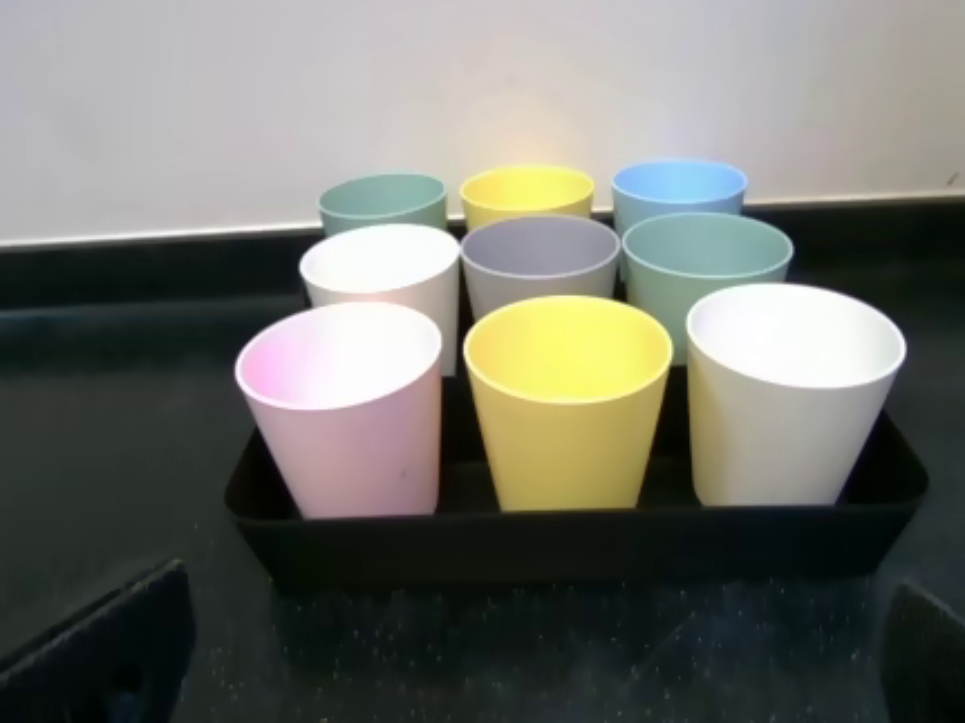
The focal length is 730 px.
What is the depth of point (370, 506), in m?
0.276
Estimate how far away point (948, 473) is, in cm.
32.3
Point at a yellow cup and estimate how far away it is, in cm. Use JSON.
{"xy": [565, 352], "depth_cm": 30.3}
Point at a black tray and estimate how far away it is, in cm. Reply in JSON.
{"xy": [475, 545], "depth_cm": 27.0}
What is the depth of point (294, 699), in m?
0.249
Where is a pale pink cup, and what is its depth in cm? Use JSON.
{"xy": [336, 368], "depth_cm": 30.3}
